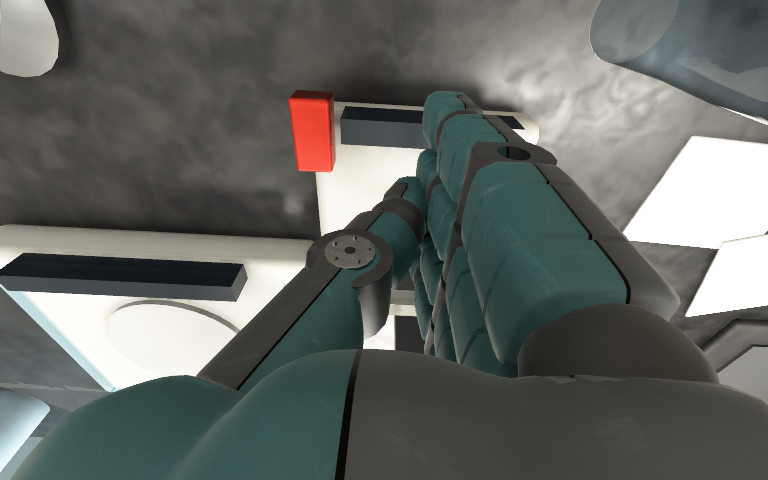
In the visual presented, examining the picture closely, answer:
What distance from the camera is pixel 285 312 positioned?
3.59 inches

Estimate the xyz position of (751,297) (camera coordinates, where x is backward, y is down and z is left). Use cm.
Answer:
(-47.9, 8.7, -55.5)

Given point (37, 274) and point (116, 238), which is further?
point (116, 238)

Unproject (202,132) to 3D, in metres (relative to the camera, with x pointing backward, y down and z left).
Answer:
(-0.344, -0.117, 0.197)

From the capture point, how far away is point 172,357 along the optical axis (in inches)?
19.56

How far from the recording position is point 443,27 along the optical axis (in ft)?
0.922

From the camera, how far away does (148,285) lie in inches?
13.91

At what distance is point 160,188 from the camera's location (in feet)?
1.274

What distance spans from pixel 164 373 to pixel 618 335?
66.0 centimetres

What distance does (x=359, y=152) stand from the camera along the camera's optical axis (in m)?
0.307

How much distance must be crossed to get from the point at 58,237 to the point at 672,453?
57.6cm

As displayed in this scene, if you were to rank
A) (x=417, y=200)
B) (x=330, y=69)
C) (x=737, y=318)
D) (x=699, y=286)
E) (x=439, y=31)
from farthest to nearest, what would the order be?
(x=737, y=318)
(x=699, y=286)
(x=330, y=69)
(x=439, y=31)
(x=417, y=200)

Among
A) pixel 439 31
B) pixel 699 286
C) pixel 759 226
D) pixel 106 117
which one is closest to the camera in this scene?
pixel 439 31

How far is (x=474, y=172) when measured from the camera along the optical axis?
0.094m

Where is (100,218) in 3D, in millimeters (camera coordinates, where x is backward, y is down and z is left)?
(-418, -28, 374)

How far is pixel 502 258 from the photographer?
0.065 meters

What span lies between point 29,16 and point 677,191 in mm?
665

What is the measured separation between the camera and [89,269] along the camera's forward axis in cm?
36.2

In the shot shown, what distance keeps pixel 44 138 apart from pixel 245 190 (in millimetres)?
216

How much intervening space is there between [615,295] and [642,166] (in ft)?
1.345

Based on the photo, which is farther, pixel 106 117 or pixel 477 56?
pixel 106 117

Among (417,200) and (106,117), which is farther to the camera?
(106,117)

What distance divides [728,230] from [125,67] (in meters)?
0.715
